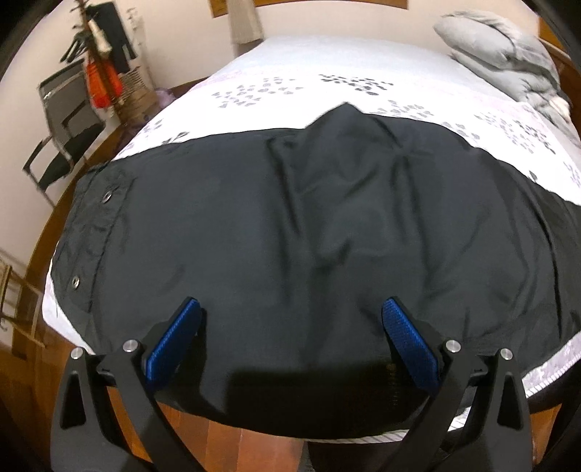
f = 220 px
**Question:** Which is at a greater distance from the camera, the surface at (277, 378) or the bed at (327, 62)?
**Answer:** bed at (327, 62)

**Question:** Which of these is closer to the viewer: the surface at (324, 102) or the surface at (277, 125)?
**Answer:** surface at (277, 125)

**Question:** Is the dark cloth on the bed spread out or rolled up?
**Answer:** Spread out

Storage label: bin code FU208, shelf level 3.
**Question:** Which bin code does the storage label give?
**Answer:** The label gives bin code FU208.

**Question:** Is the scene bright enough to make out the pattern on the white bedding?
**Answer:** Yes, the scene is well lit and the pattern on the bedding is visible.

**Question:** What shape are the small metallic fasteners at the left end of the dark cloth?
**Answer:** Round

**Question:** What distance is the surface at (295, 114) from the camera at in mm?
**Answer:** 294

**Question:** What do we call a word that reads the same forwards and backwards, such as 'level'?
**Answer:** A word that reads the same in both directions is called a palindrome.

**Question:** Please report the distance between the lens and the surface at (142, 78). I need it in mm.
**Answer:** 1388

